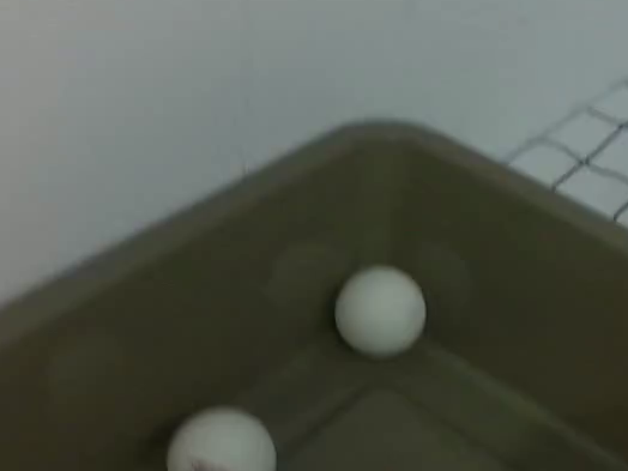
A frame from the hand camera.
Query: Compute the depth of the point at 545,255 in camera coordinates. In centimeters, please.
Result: 44 cm
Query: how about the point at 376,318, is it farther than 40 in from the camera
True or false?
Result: false
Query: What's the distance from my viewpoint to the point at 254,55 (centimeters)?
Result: 40 cm
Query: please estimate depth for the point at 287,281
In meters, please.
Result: 0.45 m
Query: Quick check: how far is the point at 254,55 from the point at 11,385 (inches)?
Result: 6 in
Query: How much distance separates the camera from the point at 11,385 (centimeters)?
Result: 35 cm
